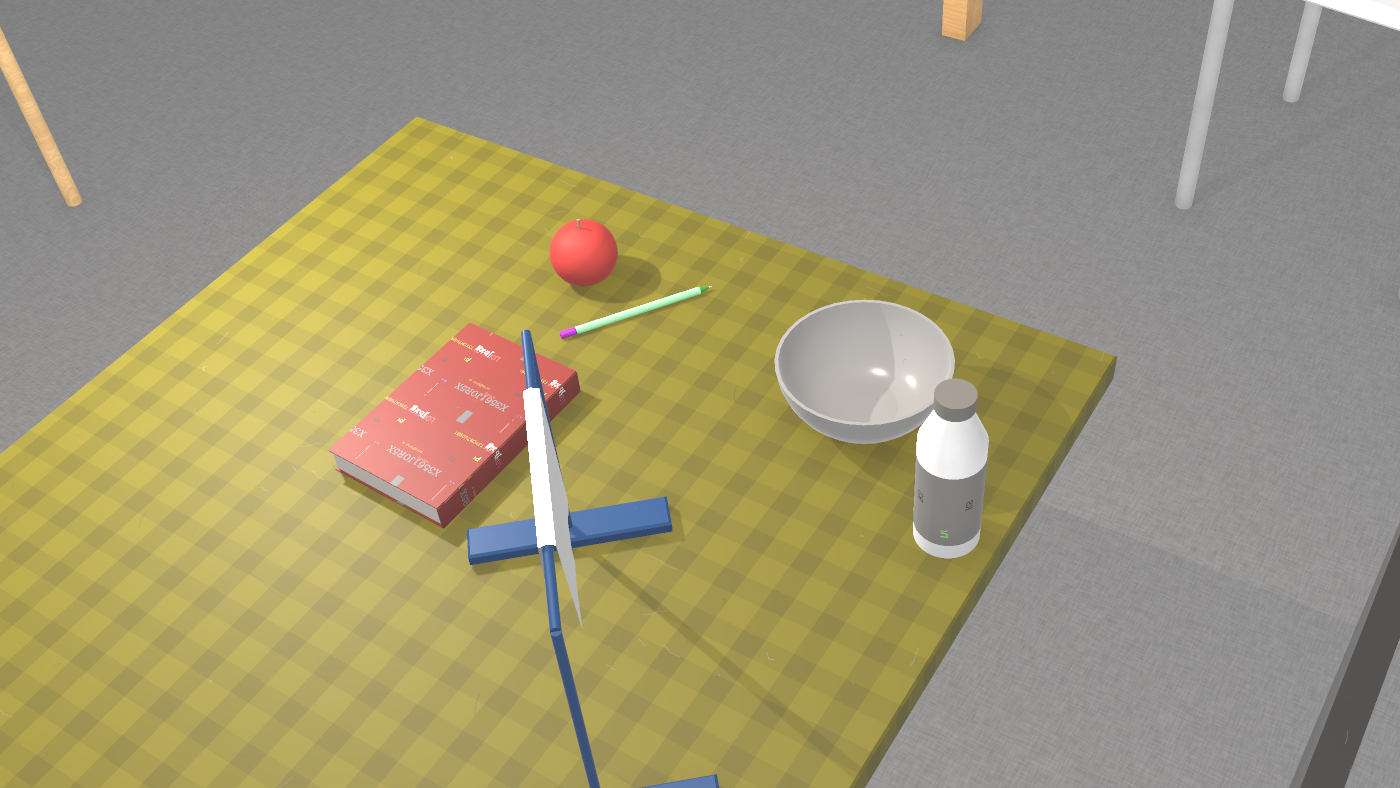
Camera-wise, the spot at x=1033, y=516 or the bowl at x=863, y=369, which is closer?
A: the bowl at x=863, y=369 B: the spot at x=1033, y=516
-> A
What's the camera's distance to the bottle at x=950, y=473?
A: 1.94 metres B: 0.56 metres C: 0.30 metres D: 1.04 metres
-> D
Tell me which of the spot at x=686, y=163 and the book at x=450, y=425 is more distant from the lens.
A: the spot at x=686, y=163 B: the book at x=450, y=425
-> A
